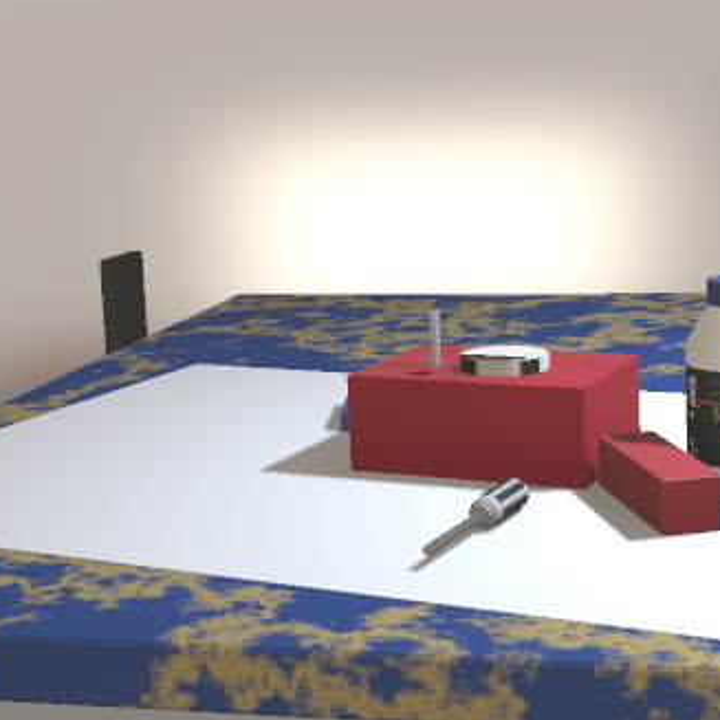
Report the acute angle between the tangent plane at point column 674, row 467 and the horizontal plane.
1 deg.
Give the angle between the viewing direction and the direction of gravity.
79 deg.
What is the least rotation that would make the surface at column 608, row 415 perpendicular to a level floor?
0 deg.
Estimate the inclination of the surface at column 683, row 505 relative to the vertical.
0 deg.
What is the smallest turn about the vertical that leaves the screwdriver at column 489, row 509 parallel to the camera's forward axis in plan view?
29 deg.
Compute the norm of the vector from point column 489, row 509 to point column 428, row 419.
5 inches.
